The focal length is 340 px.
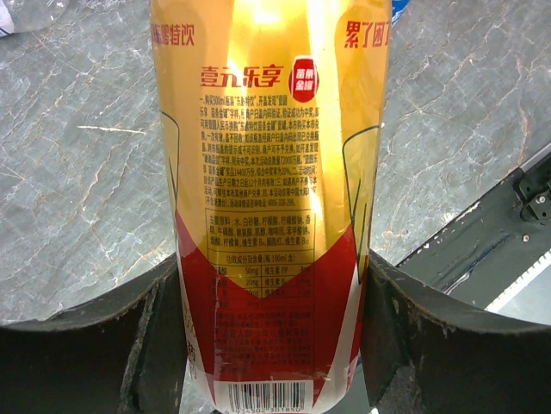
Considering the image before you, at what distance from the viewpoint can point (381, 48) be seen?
81 millimetres

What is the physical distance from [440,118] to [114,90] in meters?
0.388

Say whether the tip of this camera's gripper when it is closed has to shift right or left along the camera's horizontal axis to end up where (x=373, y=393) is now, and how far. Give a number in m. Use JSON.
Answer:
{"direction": "right", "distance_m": 0.035}

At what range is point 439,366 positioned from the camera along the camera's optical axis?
0.075m

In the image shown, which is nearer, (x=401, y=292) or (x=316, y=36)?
(x=316, y=36)

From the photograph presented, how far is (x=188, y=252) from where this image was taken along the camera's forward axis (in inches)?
3.72

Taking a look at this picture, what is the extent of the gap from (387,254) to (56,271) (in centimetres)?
36.6

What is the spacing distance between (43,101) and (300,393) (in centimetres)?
38.8

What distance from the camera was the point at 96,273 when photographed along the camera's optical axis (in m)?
0.349

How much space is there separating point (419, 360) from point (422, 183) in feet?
1.212

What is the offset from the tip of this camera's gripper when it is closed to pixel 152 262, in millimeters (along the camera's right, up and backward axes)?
(-135, -39, -211)

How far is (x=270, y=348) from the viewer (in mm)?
99

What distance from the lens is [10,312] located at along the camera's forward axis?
0.334 m

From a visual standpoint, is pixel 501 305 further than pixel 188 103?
Yes

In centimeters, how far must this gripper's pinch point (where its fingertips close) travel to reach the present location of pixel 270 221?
6.6

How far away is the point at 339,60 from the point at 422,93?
0.402 m

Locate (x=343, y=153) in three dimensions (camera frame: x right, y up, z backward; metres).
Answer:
(0.016, 0.013, -0.084)

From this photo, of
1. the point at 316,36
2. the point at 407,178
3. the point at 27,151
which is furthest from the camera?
the point at 407,178

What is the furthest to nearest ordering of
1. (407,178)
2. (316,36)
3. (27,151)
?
(407,178) > (27,151) > (316,36)

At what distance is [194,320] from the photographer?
0.101 metres

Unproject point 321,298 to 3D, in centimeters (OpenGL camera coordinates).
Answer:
(1.2, -2.6, -9.6)

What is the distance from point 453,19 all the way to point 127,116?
425 millimetres

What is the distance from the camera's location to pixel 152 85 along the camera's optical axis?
0.367 meters

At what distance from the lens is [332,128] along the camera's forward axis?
0.263ft

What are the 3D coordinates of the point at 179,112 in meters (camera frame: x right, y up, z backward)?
(-0.024, 0.023, -0.080)

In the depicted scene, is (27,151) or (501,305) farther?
(501,305)

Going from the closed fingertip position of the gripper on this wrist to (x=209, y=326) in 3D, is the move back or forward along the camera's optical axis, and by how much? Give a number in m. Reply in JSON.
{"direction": "back", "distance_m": 0.052}
